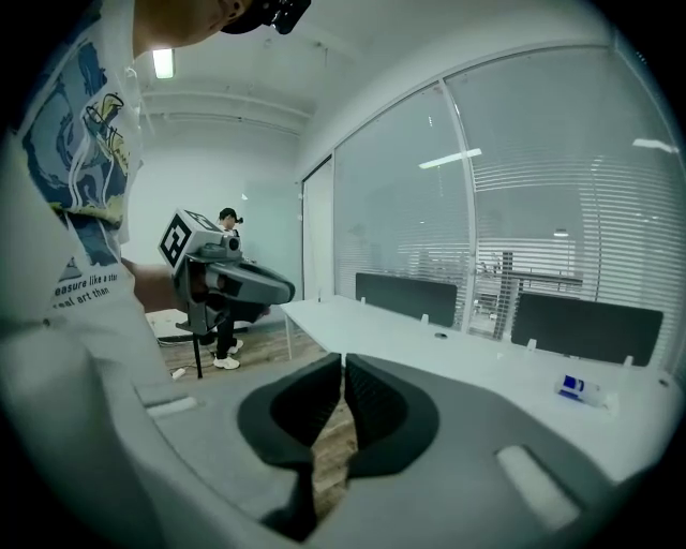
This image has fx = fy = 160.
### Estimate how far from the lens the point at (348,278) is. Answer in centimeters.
150 cm.

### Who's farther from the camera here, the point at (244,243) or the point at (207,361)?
The point at (244,243).

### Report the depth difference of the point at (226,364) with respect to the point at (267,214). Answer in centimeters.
-87 cm.

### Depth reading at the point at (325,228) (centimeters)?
187 cm.

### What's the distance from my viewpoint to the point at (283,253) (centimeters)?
237 cm.

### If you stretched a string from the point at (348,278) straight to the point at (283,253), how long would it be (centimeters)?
134 cm.

